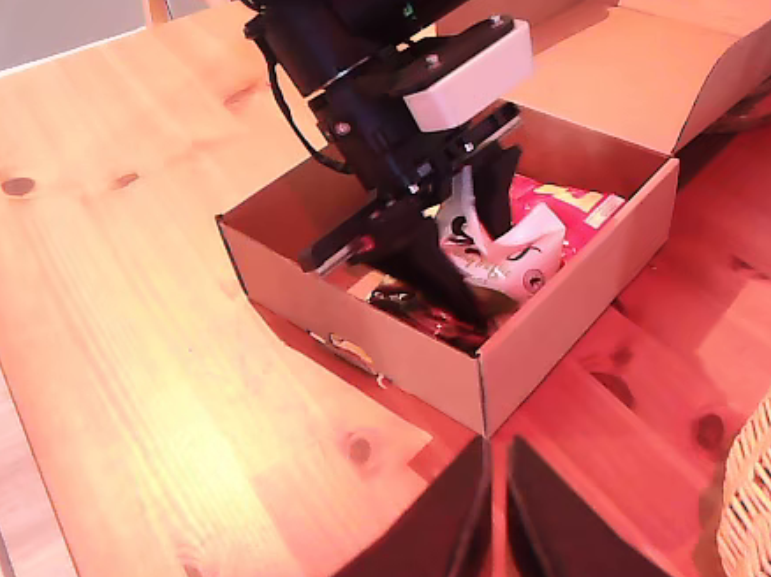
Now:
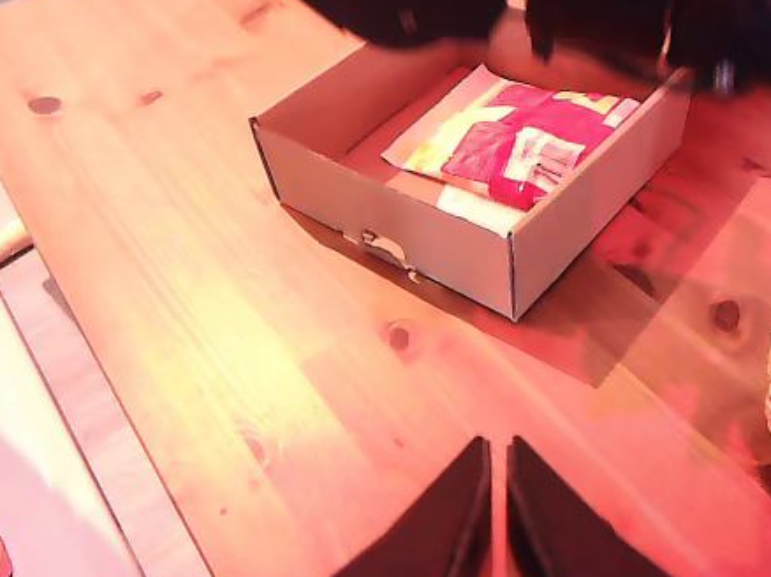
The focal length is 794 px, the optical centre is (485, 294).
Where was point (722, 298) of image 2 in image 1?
[705, 411]
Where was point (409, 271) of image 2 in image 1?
[377, 376]
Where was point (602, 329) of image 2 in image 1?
[577, 446]
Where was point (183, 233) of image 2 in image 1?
[144, 327]
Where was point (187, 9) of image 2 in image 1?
[173, 89]
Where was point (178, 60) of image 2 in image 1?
[158, 141]
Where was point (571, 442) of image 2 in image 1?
hidden
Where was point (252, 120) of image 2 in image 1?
[218, 217]
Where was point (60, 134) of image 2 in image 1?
[30, 217]
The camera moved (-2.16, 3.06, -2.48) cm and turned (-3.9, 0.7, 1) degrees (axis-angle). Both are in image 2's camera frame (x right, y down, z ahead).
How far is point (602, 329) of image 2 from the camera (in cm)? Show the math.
In image 1: (577, 446)
Lens distortion: small
With the camera's turn undone = (577, 446) rotated by (3.9, -0.7, -1) degrees = (568, 389)
Shift in y = 389 - 329 = 60 px
Pixels from centre = 389 - 294 = 95 px
Depth = (focal length * move down - pixels from centre * move ahead) / shift = (794 * 3.06 - 95 * (-2.48)) / 60 = (2429.64 - (-235.6)) / 60 = 2665.24 / 60 = 44.4 cm
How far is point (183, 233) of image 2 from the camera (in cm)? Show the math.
In image 1: (144, 327)
Lens distortion: small
With the camera's turn undone = (144, 327) rotated by (3.9, -0.7, -1) degrees = (133, 279)
Shift in x = 133 - 183 = -50 px
Pixels from centre = 133 - 485 = -352 px
Depth = (focal length * move right - pixels from centre * move ahead) / shift = (794 * (-2.16) - (-352) * (-2.48)) / (-50) = (-1715.04 - 872.96) / (-50) = -2588 / (-50) = 51.8 cm
